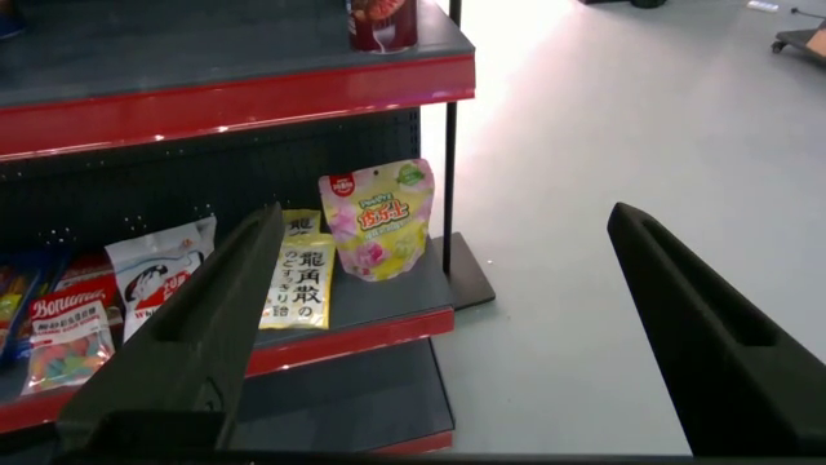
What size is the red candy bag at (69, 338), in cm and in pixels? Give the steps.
True size ≈ 15.6 cm
Opposite edges: (67, 386), (72, 286)
Apparent size = √((72 − 67)² + (386 − 286)²) = 100 px
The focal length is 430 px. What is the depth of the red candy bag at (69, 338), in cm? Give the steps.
Depth = focal length × true size ÷ apparent size = 430 × 15.6 ÷ 100 = 67.1 cm
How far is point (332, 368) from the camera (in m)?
1.034
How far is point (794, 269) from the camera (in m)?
1.483
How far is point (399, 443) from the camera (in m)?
0.939
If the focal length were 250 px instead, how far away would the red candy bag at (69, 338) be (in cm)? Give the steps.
Depth = focal length × true size ÷ apparent size = 250 × 15.6 ÷ 100 = 39.0 cm
